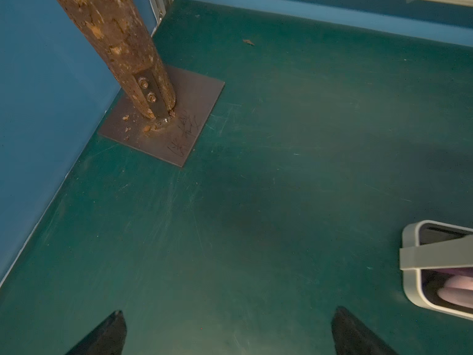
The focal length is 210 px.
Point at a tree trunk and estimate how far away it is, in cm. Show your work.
Position in the image: (128, 41)
Endpoints: (105, 62), (147, 31)
Size in the image = √((147 − 105)² + (62 − 31)²) = 52 px
Real size ≈ 5.1 cm
Distance from the camera = focal length × real size ÷ size in the image = 210 × 5.1 ÷ 52 = 20.6 cm
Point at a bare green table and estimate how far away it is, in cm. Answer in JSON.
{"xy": [287, 173], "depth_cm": 25.5}
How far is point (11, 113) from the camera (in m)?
0.25
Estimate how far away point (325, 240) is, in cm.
22.9
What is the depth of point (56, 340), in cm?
22.0
